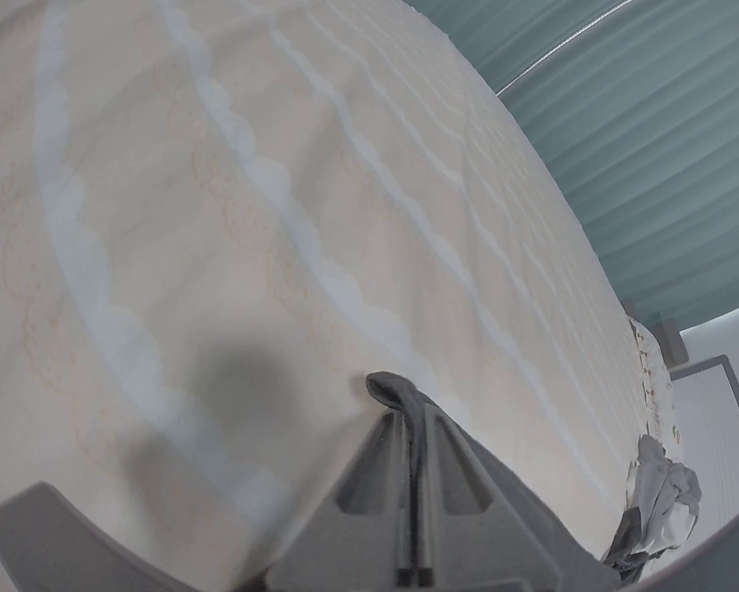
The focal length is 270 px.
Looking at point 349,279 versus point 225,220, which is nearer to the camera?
point 225,220

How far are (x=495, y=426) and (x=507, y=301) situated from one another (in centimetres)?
9.8

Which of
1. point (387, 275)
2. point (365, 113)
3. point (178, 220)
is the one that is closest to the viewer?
point (178, 220)

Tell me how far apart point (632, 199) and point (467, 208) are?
1.354 m

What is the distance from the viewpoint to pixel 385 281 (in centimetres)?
12.7

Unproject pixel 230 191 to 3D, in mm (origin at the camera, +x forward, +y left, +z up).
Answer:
(96, 55, 39)

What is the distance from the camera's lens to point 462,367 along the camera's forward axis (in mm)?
136

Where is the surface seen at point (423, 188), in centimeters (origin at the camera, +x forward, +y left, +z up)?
(17.5, -3.7, 7.5)

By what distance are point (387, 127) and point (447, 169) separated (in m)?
0.065

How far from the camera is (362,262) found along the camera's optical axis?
0.404ft

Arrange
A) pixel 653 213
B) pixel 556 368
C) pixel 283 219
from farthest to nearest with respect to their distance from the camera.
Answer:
pixel 653 213
pixel 556 368
pixel 283 219

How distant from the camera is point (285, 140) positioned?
11.8cm

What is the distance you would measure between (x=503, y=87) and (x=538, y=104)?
18.3 centimetres

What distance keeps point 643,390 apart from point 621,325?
287 millimetres

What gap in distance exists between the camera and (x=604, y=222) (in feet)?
3.225

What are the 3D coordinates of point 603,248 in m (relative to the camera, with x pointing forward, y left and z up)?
(1.053, -1.205, 0.231)

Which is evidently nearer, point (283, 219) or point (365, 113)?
point (283, 219)

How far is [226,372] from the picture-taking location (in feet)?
0.257

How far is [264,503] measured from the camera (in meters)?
0.069

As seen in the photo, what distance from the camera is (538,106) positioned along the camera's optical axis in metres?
0.874

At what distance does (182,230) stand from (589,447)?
14.79 inches

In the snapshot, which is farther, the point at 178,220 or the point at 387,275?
the point at 387,275

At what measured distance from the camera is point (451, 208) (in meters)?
0.189
